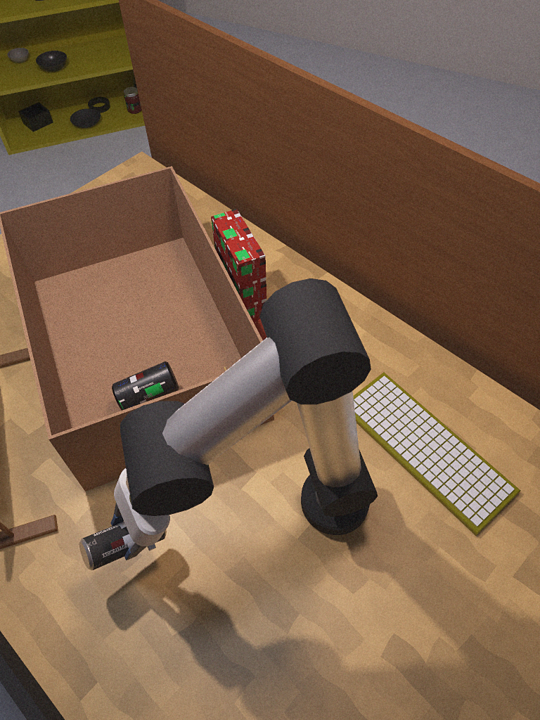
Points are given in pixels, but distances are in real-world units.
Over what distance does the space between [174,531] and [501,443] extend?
0.673 meters

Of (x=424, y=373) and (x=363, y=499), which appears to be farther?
(x=424, y=373)

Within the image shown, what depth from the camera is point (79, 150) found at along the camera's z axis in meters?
2.849

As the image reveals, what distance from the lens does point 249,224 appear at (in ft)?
5.144

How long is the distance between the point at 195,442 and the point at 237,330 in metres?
0.596

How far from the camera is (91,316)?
1390mm

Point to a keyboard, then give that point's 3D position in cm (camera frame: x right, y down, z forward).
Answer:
(432,453), at (32.2, 18.6, 115.8)

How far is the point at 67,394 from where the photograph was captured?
1267mm

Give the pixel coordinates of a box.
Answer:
(241, 259)

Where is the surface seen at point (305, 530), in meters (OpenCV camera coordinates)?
(0.066, 0.318, 1.092)

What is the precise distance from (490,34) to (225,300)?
2607 mm

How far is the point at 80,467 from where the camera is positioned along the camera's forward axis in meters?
1.068

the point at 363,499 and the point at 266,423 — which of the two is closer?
the point at 363,499

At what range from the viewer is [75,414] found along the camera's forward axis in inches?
48.73

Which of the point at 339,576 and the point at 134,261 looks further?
the point at 134,261

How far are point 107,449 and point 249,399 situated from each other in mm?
499

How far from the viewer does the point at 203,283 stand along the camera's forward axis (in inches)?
56.88

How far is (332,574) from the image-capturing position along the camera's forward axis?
1.045 meters

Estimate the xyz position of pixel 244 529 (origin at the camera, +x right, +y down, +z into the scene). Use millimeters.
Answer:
(-48, 316, 1095)
